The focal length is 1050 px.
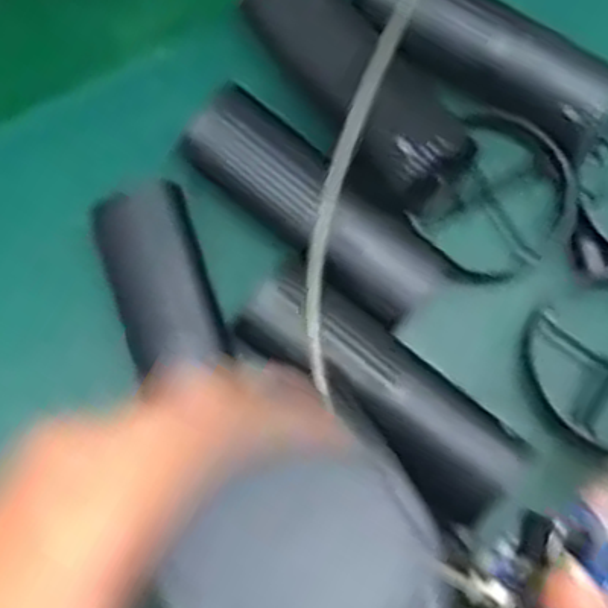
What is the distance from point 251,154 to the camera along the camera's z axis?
1.922ft

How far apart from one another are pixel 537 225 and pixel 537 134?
0.174ft

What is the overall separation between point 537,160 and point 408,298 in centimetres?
11.8

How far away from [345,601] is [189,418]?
5.0 cm

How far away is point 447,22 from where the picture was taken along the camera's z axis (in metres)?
0.596

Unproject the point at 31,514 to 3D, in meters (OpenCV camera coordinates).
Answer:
(-0.063, 0.048, 0.245)

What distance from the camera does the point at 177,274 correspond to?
57.2 cm

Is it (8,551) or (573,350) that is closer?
(8,551)

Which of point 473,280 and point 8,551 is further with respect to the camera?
point 473,280

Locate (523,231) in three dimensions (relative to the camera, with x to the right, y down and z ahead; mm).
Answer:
(127, -43, 625)

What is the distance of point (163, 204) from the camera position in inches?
22.40

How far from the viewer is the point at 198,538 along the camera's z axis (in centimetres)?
22.7

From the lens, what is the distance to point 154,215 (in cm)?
56.7

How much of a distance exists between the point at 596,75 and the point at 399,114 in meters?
0.118

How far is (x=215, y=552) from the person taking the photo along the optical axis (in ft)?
0.745

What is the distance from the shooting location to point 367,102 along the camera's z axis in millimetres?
531

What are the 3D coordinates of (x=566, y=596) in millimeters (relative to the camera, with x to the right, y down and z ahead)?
(57, 63, 247)

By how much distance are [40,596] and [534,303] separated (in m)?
0.432

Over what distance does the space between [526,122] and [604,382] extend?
15.3 cm

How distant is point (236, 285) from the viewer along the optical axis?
1.908 ft
